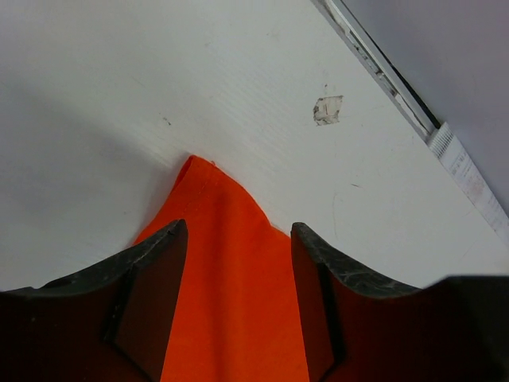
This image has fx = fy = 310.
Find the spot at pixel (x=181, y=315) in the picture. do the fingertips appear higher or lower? higher
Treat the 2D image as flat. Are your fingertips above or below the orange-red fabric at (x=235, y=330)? above
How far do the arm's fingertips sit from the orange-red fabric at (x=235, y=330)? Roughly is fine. 0.11 m
